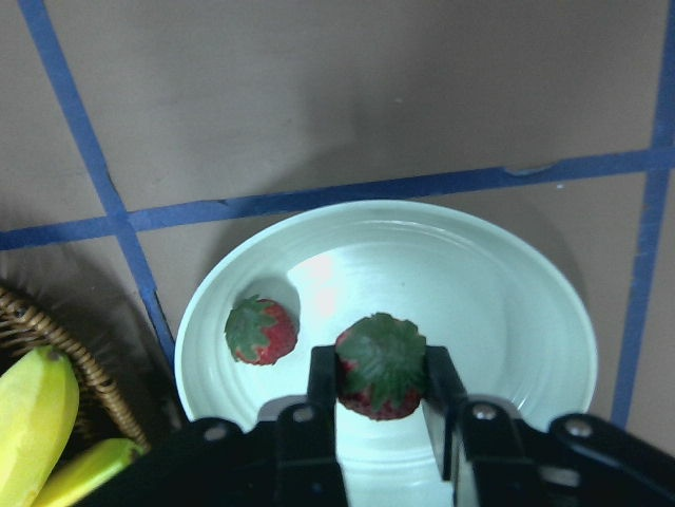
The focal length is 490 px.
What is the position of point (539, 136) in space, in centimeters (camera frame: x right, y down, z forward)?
(7.9, -4.7, 20.0)

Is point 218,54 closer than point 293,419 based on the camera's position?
No

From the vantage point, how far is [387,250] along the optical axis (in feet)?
0.715

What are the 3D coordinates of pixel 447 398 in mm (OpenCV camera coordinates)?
(25, 36, 120)

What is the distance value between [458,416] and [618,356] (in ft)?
0.598

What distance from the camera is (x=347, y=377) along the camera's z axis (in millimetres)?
146

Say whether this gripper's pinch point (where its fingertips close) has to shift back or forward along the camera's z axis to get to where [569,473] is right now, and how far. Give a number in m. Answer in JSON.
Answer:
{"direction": "back", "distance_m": 0.060}

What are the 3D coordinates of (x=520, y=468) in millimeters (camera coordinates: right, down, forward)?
(30, 37, 84)

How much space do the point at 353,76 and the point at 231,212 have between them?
0.263 ft

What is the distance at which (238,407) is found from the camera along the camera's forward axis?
0.260 meters

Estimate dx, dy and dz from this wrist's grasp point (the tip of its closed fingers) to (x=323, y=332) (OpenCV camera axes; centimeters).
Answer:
(-2.3, 0.1, 8.4)

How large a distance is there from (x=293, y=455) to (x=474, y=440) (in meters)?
0.036

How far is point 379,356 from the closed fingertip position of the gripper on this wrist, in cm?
1.8

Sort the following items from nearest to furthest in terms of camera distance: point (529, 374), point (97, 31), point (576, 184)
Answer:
point (97, 31)
point (576, 184)
point (529, 374)

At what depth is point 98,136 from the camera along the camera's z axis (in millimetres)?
208

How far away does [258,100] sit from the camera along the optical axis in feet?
0.650

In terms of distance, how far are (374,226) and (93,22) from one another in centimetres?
13.4

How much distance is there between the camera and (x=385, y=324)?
6.00 inches

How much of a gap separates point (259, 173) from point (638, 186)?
161 millimetres

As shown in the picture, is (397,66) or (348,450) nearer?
(397,66)

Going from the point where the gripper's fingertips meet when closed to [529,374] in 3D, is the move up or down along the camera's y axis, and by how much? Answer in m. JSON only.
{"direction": "down", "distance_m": 0.022}

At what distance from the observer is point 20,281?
24.2 cm

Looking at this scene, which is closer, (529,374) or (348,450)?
(529,374)

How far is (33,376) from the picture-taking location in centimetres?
19.9

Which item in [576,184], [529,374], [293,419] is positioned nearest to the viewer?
[293,419]

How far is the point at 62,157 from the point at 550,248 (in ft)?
0.720

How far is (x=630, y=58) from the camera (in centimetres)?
18.5
